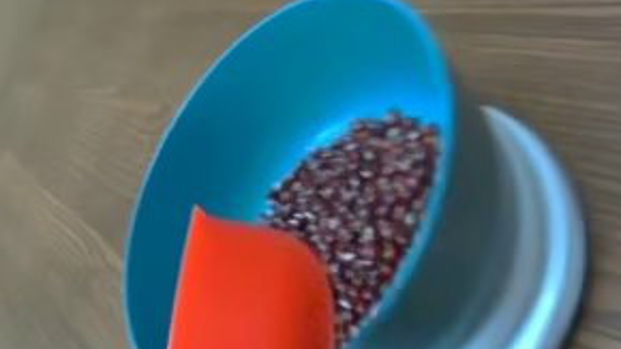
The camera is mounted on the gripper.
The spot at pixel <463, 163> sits 8.4 inches from the camera.
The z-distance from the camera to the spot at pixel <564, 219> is 10.6 inches.
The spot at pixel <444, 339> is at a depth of 9.5 inches.
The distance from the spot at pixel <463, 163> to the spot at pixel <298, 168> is 5.5 inches.
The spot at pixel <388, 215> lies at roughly 11.3 inches from the camera.
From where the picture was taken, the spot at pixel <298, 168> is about 13.5 inches away.
